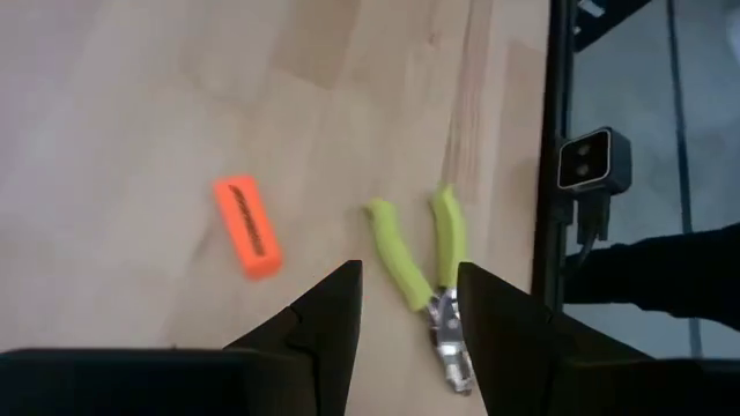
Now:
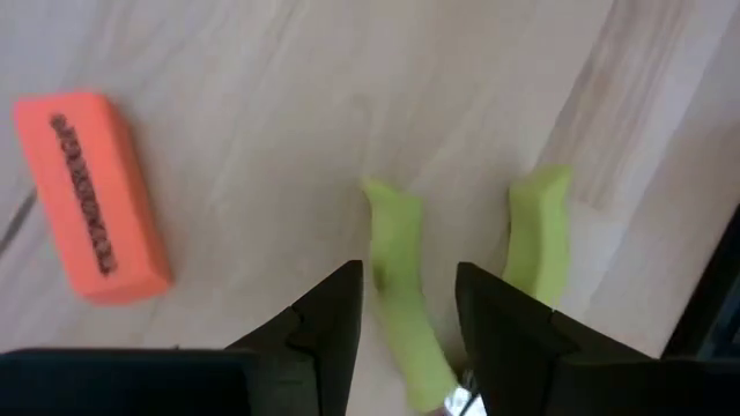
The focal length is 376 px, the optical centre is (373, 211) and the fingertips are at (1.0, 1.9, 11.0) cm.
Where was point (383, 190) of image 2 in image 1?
[377, 201]
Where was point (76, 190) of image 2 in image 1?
[243, 217]
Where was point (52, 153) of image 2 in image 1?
[231, 201]
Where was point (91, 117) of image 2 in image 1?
[247, 185]
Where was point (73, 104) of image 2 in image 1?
[239, 180]
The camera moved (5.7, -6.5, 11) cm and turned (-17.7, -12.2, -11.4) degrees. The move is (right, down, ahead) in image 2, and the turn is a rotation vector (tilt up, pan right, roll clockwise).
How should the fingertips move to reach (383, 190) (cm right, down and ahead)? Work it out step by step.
In image 1: (377, 201)
Lens distortion: small
Corrected for the turn = (377, 201) rotated by (17.7, 12.2, 11.4) degrees = (476, 88)
Parallax in y = 88 − 190 = -102 px
Pixels from centre = 88 − 211 = -123 px
Depth = (focal length × move down − pixels from centre × move ahead) ÷ parallax = (376 × (-6.5) − (-123) × 11) ÷ (-102) = (-2444 − (-1353)) ÷ (-102) = -1091 ÷ (-102) = 10.7 cm
Right of the camera = (x − centre x) × depth ÷ focal length = (383 − 373) × 10.7 ÷ 376 = 0.3 cm
Down from the camera = (y − centre y) × depth ÷ focal length = (190 − 211) × 10.7 ÷ 376 = -0.6 cm
Offset = (right, down, depth) − fingertips = (0.3, -0.6, 10.7) − (1.0, 1.9, 11.0) = (-0.7, -2.5, -0.3) cm
Would closing now pinch that exact spot? no
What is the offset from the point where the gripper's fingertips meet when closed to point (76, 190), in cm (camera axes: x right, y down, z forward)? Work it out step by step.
In image 1: (243, 217)
Lens distortion: small
Corrected for the turn = (243, 217) rotated by (17.7, 12.2, 11.4) degrees = (336, 82)
Parallax in x = 336 − 76 = 260 px
Pixels from centre = 336 − 373 = -37 px
Depth = (focal length × move right − pixels from centre × move ahead) ÷ parallax = (376 × 5.7 − (-37) × 11) ÷ 260 = (2143.2 − (-407)) ÷ 260 = 2550.2 ÷ 260 = 9.8 cm
Right of the camera ≈ -7.9 cm
Down from the camera ≈ -0.6 cm
Offset = (right, down, depth) − fingertips = (-7.9, -0.6, 9.8) − (1.0, 1.9, 11.0) = (-8.9, -2.5, -1.2) cm
Would closing now pinch that exact spot? no
